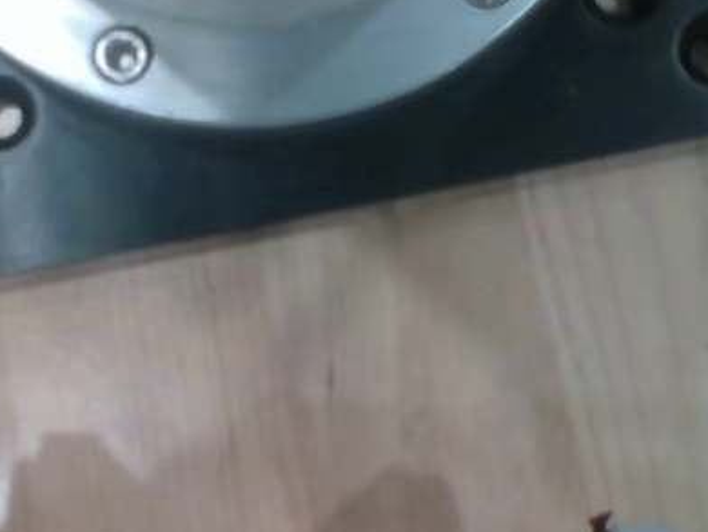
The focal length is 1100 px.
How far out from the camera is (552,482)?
0.563 ft

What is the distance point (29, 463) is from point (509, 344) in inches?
3.01

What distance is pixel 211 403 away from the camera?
17.1 centimetres

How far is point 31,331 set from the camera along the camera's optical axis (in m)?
0.171

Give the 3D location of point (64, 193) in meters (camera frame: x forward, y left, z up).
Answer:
(0.168, 0.044, 0.011)

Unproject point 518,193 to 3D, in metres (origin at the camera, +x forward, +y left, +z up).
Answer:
(0.174, -0.026, 0.011)

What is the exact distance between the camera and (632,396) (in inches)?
6.81

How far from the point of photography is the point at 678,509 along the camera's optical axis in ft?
0.564

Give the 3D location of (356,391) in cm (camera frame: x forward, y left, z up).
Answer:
(17.2, 0.0, -1.9)

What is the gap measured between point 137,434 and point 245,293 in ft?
0.091

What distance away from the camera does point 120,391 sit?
0.171 m

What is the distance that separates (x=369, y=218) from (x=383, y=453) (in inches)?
1.43

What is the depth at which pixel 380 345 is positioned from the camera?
17.2 centimetres

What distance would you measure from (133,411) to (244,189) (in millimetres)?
39

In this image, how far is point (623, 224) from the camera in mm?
175

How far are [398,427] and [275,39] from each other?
2.43 inches

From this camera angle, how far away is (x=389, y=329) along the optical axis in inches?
6.79
